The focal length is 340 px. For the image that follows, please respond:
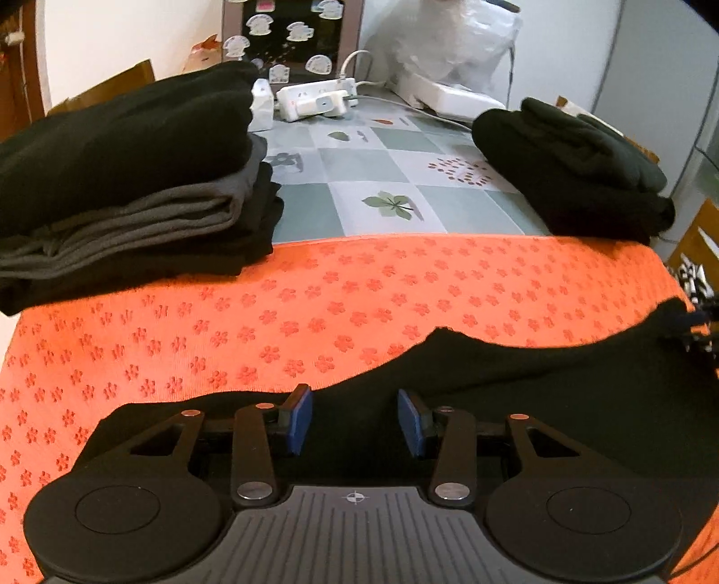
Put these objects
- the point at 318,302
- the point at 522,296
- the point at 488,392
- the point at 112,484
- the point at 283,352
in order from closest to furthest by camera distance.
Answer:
the point at 112,484 → the point at 488,392 → the point at 283,352 → the point at 318,302 → the point at 522,296

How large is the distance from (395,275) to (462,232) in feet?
0.355

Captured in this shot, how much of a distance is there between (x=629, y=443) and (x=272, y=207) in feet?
1.091

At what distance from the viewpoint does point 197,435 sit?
3.04 inches

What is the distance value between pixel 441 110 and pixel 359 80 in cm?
33.3

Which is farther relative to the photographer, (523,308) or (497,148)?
(497,148)

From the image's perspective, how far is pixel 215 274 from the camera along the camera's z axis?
9.16 inches

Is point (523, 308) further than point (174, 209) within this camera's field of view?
Yes

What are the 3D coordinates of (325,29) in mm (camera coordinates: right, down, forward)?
(-59, -555, 480)

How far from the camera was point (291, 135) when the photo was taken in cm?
43.6

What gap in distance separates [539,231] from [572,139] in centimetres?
12.8

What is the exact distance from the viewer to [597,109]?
0.908m

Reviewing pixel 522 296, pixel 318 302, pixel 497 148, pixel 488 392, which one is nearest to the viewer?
pixel 488 392

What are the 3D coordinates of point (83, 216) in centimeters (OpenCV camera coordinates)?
(-19.3, -6.9, 17.3)

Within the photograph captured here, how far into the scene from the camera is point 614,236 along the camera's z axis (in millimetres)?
344

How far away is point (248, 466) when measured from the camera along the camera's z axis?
67 mm

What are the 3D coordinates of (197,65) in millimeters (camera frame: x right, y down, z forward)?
(-345, -540, 523)

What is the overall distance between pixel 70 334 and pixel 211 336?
0.119 metres

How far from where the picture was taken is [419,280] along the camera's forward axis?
25.3 centimetres

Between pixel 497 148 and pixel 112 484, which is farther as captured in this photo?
pixel 497 148

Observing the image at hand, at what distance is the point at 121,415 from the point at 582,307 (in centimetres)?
35.6

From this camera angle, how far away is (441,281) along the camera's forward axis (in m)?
0.255

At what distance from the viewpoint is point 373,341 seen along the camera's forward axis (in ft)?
0.694
